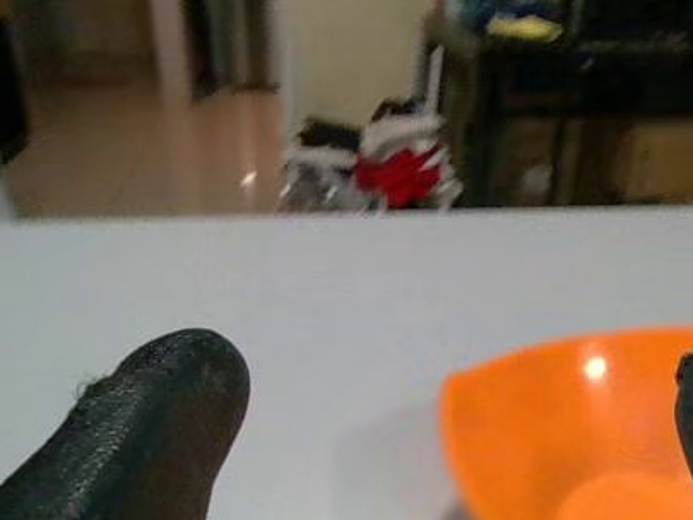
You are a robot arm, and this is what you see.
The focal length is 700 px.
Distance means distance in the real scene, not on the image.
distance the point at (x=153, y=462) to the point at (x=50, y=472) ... 9mm
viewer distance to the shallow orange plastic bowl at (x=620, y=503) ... 279mm
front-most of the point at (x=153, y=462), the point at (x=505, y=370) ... the point at (x=153, y=462)
